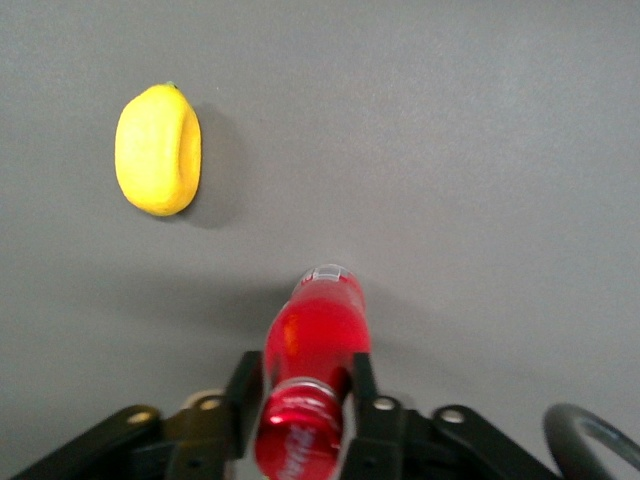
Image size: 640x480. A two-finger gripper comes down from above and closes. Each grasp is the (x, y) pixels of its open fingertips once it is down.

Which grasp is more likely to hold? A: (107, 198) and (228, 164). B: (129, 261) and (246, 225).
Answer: A

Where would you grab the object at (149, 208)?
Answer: [[114, 140], [217, 160]]

